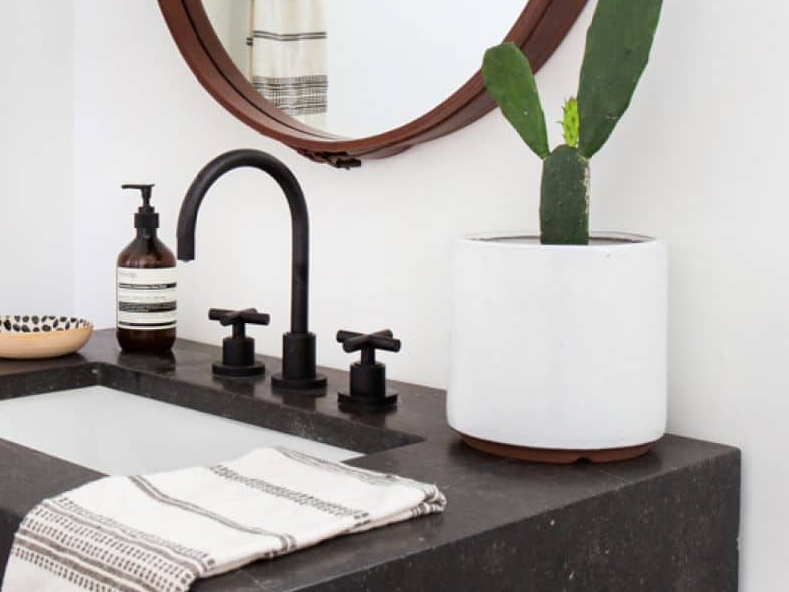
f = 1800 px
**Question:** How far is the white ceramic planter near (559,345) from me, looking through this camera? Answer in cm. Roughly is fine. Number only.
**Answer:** 171

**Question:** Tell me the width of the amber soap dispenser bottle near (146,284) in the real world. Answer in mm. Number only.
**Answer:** 72

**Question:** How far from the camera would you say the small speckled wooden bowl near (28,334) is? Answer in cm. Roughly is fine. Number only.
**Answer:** 225

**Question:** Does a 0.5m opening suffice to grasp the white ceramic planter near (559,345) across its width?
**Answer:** Yes.

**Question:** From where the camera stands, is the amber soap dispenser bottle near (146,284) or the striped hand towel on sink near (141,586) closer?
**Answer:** striped hand towel on sink

